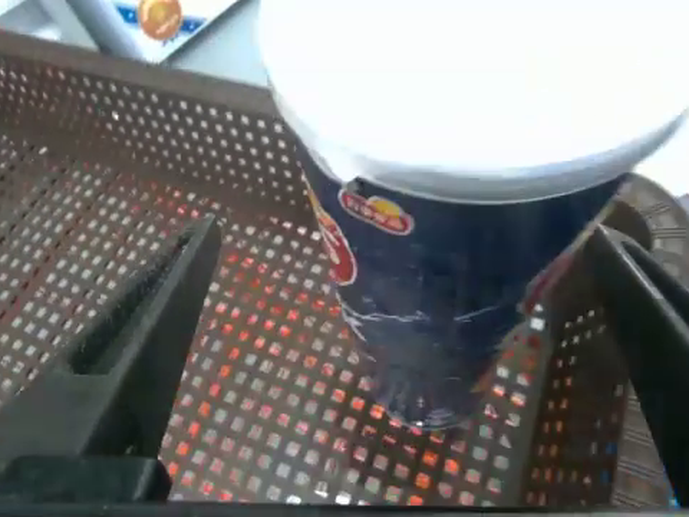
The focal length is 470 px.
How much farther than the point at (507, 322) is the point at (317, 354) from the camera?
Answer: 16.0 cm
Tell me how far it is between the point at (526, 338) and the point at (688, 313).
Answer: 16.9 cm
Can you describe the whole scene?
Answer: A close-up view looks down into a brown basket full of small square holes, with reddish light or color showing through some of them. A dark blue cylindrical container with a pale top and a small red and yellow logo stands inside it, with a black gripper finger on either side. Behind the basket, part of something pale with an orange and blue design is visible.
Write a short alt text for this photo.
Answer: A dark blue container with a white lid stands between black gripper fingers in a brown perforated basket.
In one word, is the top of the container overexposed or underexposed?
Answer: Overexposed
